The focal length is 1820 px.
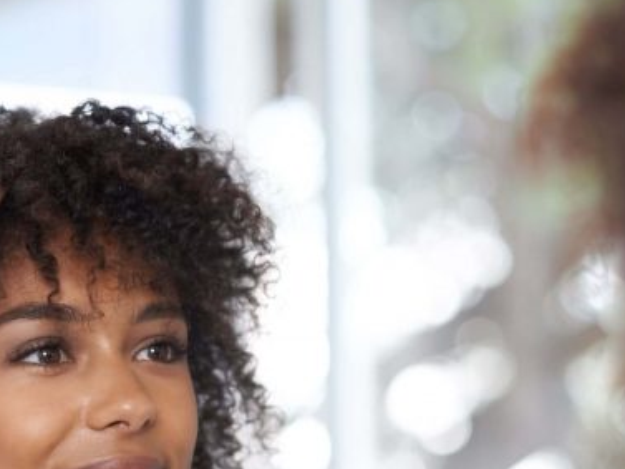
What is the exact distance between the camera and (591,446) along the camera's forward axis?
9.71 feet

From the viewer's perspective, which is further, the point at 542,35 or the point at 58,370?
the point at 542,35

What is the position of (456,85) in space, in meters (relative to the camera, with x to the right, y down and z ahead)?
(0.24, -0.25, 3.16)

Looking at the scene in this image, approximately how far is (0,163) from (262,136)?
142cm

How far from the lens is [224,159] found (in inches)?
42.4

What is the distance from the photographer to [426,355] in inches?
120

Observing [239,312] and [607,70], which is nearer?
[607,70]

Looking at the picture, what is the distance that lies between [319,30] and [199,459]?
142 centimetres

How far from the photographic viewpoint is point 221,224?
104 cm

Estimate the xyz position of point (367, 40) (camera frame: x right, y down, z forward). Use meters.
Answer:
(0.07, -0.26, 2.51)

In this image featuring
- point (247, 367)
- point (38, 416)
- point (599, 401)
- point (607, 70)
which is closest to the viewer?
point (607, 70)

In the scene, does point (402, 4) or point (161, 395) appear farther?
point (402, 4)

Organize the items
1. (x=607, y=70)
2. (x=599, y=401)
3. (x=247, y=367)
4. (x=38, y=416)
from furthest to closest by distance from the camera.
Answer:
1. (x=599, y=401)
2. (x=247, y=367)
3. (x=38, y=416)
4. (x=607, y=70)

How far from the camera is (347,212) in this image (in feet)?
7.99

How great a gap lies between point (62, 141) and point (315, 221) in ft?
4.74

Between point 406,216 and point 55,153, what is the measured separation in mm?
2052

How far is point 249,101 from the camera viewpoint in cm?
237

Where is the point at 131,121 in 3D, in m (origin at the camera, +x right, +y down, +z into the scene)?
(-0.10, -0.06, 1.02)

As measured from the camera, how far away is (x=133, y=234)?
3.22ft

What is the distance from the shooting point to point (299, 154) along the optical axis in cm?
245

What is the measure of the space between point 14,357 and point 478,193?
2.21m

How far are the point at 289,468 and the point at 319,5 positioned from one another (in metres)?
0.62

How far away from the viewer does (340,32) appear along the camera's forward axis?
8.10 ft
